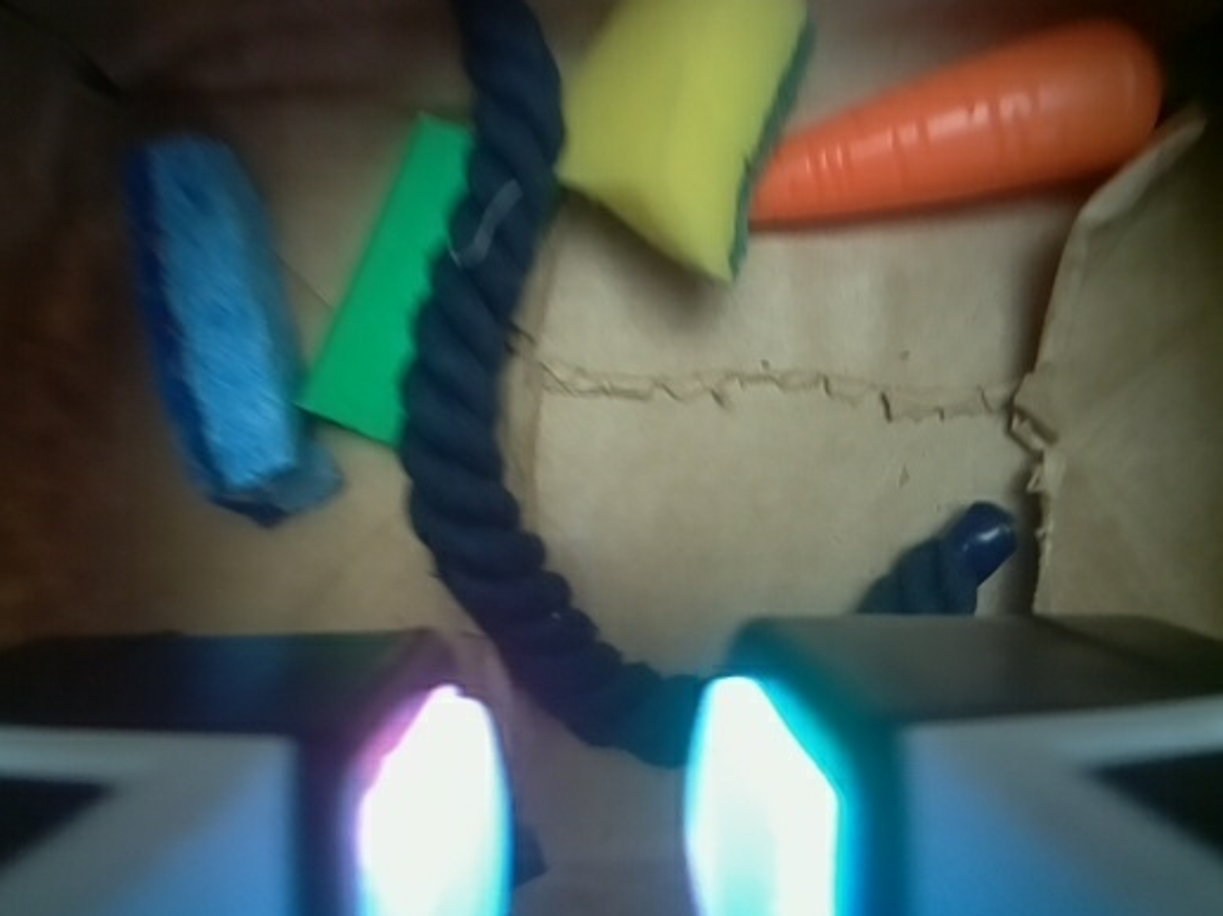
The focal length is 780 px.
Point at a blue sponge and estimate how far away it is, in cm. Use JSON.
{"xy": [216, 315], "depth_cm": 13.8}
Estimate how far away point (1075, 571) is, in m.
0.156
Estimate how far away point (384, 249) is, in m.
0.148
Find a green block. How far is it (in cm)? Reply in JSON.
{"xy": [370, 346], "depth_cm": 14.7}
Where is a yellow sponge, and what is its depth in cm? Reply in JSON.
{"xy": [680, 93], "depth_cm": 12.8}
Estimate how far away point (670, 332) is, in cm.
16.4
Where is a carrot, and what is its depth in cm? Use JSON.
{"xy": [1053, 105], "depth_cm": 13.8}
